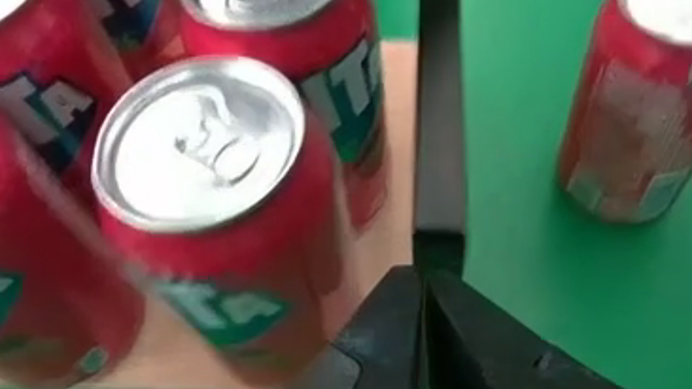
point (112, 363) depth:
9.9 inches
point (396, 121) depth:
12.3 inches
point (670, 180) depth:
10.8 inches
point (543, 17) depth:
15.8 inches
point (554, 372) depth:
2.6 inches
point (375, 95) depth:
8.4 inches
